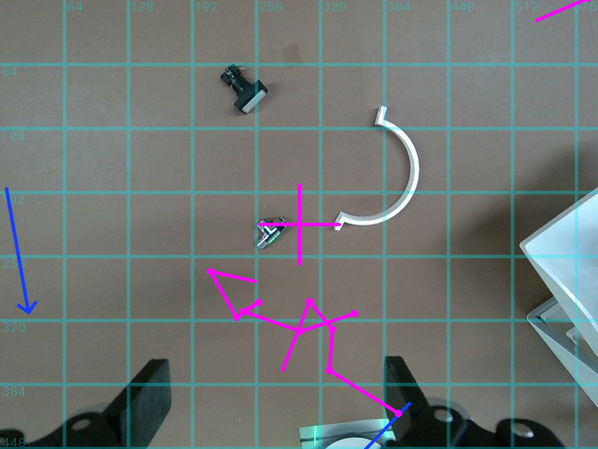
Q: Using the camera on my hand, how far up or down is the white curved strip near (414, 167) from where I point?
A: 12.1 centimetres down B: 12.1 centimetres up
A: B
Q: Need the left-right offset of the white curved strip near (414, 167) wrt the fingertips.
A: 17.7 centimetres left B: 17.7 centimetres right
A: B
